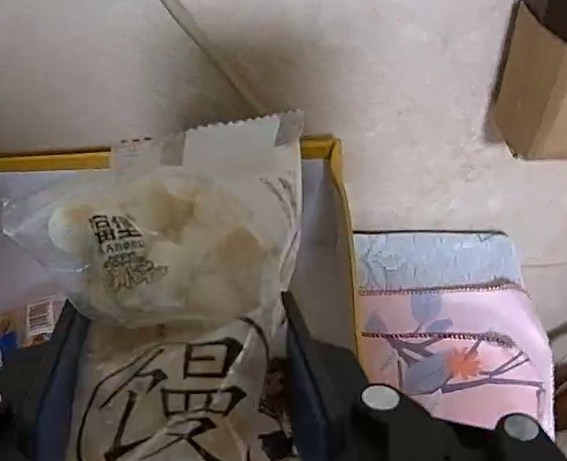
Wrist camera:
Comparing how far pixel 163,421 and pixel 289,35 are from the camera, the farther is pixel 289,35.
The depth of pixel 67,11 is 0.240 metres.
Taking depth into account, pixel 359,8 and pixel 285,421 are 0.218 metres apart.
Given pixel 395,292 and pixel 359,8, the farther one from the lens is pixel 395,292.
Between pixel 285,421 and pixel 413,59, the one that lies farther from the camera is pixel 413,59.
